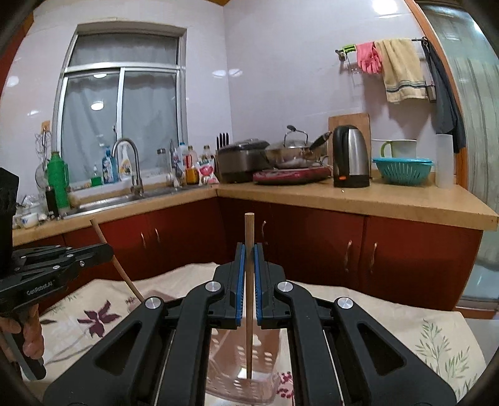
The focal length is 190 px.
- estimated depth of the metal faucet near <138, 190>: 1077 mm
